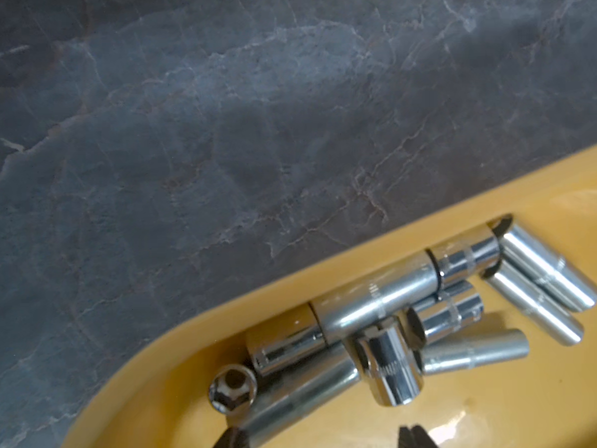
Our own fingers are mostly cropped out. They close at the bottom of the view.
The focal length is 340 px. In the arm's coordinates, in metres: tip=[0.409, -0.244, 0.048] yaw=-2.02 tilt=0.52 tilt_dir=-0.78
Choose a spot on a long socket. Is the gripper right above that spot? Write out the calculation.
Long socket: at (303, 393)
Going straight down, the gripper lands at: (311, 411)
Offset right in the picture ≈ -0.003 m
Offset up in the picture ≈ 0.006 m
Picture right, in the arm's axes = (cos(yaw), sin(yaw)) = (cos(-2.02), sin(-2.02)) = (-0.434, -0.901)
Picture up, in the arm's axes = (-sin(yaw), cos(yaw)) = (0.901, -0.434)
Move = offset right * picture right + offset up * picture up = -0.003 * (-0.434, -0.901) + 0.006 * (0.901, -0.434) = (0.007, 0.000) m
Goal = tip + move = (0.409, -0.244) + (0.007, 0.000) = (0.416, -0.244) m
Length of the move = sqrt(0.007^2 + 0.000^2) = 0.007 m
Lined up (within 0.02 m)? 0.007 < 0.02, so yes
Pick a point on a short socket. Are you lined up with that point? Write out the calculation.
Short socket: at (391, 367)
Going straight down, the gripper lands at: (311, 411)
Offset right in the picture ≈ 0.028 m
Offset up in the picture ≈ 0.013 m
Picture right, in the arm's axes = (cos(yaw), sin(yaw)) = (cos(-2.02), sin(-2.02)) = (-0.434, -0.901)
Picture up, in the arm's axes = (-sin(yaw), cos(yaw)) = (0.901, -0.434)
Move = offset right * picture right + offset up * picture up = 0.028 * (-0.434, -0.901) + 0.013 * (0.901, -0.434) = (0.000, -0.031) m
Goal = tip + move = (0.409, -0.244) + (0.000, -0.031) = (0.409, -0.275) m
Length of the move = sqrt(0.000^2 + (-0.031)^2) = 0.031 m
Lined up (within 0.02 m)? 0.031 >= 0.02, so no
